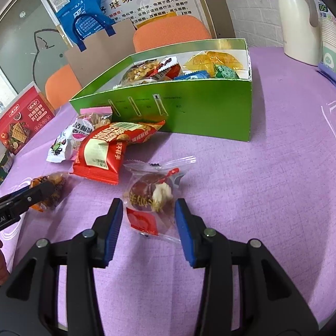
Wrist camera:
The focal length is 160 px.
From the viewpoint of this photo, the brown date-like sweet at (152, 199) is one hundred eight millimetres away.
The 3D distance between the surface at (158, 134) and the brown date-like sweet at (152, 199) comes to one hundred eight millimetres.
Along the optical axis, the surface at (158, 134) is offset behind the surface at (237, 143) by forty-one millimetres.
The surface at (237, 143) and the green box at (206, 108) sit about forty-eight millimetres from each other.
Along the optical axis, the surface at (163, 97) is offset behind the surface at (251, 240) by seventy-eight millimetres.
